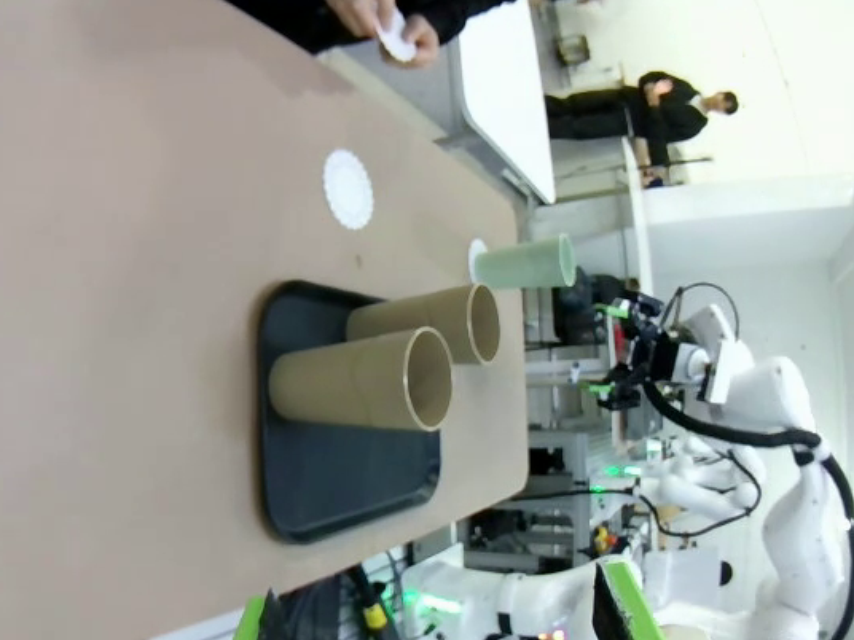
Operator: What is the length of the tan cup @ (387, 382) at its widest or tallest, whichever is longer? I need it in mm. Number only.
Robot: 169
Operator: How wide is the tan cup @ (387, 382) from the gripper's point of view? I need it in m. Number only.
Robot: 0.072
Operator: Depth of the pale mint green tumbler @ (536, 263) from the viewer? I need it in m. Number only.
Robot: 0.904
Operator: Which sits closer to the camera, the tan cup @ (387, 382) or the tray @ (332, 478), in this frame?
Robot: tan cup
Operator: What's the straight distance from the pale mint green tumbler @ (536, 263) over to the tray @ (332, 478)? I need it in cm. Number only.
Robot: 50.1
